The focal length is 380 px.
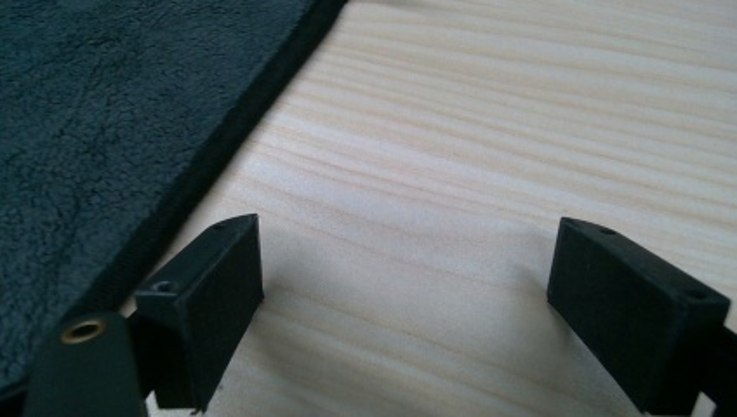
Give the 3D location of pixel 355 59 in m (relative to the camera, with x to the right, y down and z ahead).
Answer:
(-0.005, -0.059, 0.149)

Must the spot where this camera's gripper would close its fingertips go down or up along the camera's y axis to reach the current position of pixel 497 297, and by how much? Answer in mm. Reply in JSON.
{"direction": "down", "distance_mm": 18}

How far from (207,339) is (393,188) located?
7.4 cm

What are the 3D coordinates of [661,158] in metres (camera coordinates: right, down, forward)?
(0.099, -0.017, 0.127)

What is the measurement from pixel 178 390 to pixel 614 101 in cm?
16.1

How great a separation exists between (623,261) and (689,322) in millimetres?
14

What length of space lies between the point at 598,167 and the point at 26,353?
6.44 inches

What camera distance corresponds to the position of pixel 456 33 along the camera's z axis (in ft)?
0.516

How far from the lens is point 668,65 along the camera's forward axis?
0.488ft

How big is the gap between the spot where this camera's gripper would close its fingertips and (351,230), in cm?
1.4

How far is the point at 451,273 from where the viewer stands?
0.107m

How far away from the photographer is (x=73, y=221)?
0.366 feet

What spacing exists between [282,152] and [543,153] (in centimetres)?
8.8

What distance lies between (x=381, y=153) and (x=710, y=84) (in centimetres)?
13.1

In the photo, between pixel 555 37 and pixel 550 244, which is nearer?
pixel 550 244

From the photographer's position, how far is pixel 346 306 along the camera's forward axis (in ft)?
0.335

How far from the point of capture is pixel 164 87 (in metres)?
0.138

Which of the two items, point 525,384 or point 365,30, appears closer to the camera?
point 525,384

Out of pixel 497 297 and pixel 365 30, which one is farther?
pixel 365 30

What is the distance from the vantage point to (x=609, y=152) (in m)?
0.128

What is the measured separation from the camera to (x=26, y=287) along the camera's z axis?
0.334 ft

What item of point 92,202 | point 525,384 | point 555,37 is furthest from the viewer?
point 555,37

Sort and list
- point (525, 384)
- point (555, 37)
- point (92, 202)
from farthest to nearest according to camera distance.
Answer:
point (555, 37), point (92, 202), point (525, 384)

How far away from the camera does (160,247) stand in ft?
0.363

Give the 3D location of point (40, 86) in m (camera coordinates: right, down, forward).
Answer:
(-0.121, -0.045, 0.139)

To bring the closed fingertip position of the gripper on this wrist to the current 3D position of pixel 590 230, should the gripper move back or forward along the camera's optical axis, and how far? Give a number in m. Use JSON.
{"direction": "back", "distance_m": 0.032}

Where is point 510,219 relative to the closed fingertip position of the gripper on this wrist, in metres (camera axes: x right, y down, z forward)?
(0.035, -0.003, 0.003)
